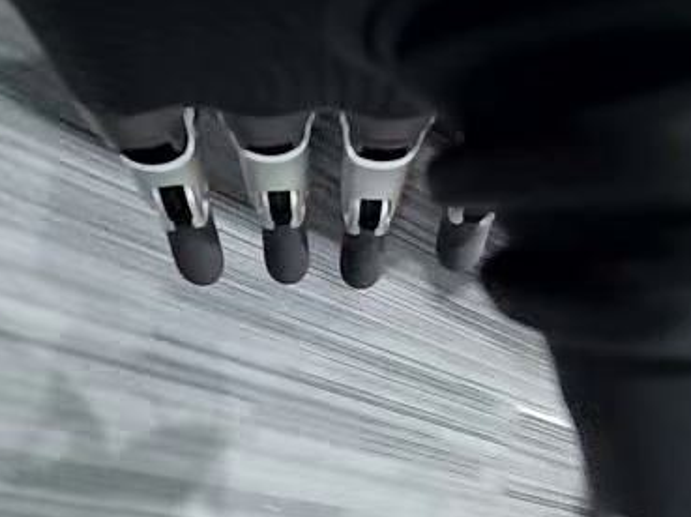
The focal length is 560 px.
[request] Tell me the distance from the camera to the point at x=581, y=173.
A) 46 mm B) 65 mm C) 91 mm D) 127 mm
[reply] B
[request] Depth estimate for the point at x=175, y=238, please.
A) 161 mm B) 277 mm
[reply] A
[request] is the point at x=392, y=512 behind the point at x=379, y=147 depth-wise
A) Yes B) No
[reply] A
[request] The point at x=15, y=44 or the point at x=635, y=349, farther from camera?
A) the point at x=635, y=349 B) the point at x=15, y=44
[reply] B
